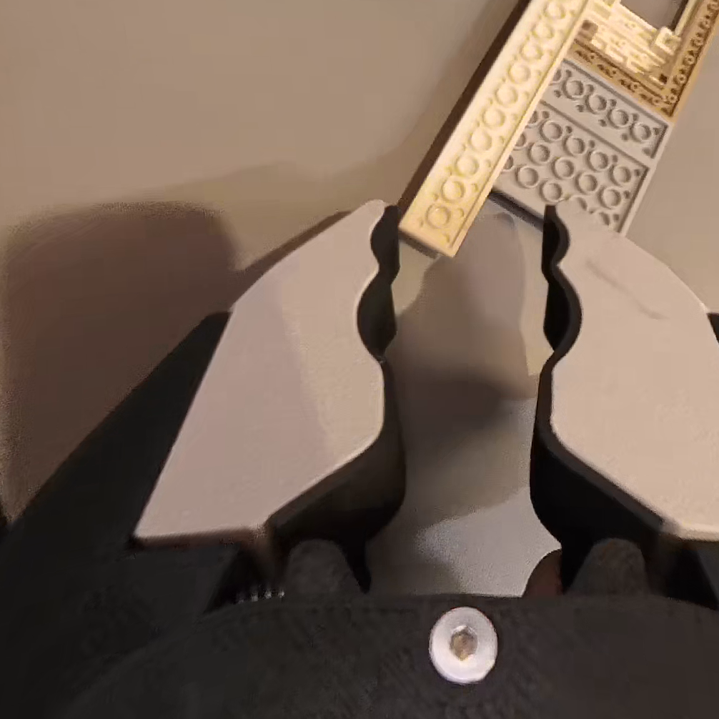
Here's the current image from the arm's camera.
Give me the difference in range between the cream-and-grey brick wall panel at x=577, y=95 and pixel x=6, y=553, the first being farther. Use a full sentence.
In this image, the cream-and-grey brick wall panel at x=577, y=95 is behind pixel x=6, y=553 by roughly 7.4 centimetres.
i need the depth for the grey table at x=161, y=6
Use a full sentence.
The grey table at x=161, y=6 has a depth from the camera of 15.0 centimetres.
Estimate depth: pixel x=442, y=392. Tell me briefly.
In camera coordinates, pixel x=442, y=392 has a depth of 15.6 centimetres.
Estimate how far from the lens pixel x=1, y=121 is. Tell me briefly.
The depth of pixel x=1, y=121 is 14.8 centimetres.
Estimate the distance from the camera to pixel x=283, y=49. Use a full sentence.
Seen from the camera, pixel x=283, y=49 lies at a depth of 15.2 centimetres.
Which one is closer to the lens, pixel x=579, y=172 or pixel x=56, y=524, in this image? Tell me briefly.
Depth-wise, of pixel x=579, y=172 and pixel x=56, y=524, the nearer is pixel x=56, y=524.
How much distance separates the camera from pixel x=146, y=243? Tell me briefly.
Pixel x=146, y=243 appears at a camera distance of 15.0 centimetres.
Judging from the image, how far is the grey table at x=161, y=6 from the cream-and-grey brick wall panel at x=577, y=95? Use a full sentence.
The Euclidean distance from the grey table at x=161, y=6 to the cream-and-grey brick wall panel at x=577, y=95 measures 11.6 centimetres.
